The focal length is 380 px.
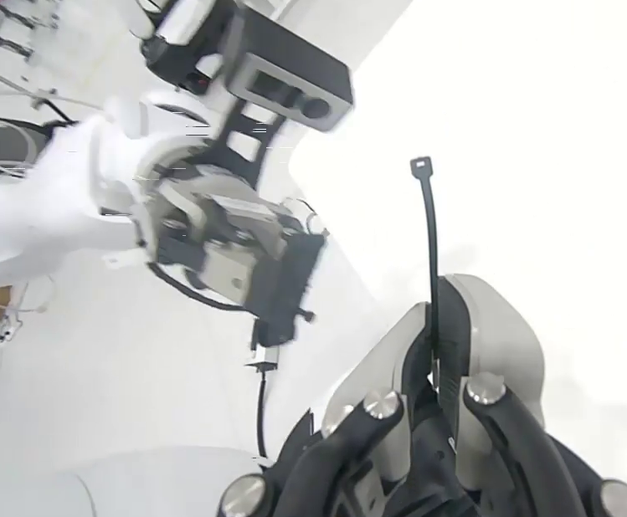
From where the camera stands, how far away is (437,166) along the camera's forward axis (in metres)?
0.52

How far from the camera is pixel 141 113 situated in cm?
34.9

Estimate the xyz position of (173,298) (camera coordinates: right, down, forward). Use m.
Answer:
(-0.728, 0.249, 2.451)

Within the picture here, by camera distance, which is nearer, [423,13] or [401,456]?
[401,456]

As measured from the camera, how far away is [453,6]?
605 mm

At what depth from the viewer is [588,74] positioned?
15.55 inches

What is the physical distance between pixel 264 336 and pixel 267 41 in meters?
0.15

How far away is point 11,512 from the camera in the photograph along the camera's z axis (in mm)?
377

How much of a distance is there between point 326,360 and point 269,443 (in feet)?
1.35

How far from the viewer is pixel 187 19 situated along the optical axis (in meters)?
2.78

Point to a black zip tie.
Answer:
(433, 246)

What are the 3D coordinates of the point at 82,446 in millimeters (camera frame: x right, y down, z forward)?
(-1268, 1127, 2610)

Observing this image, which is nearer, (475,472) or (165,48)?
(475,472)

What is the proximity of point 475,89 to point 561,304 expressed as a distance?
342 mm

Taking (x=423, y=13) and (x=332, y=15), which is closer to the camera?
(x=423, y=13)

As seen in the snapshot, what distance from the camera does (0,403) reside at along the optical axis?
12.510ft

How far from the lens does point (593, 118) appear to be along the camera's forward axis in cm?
37.3

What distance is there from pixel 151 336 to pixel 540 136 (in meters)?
2.43
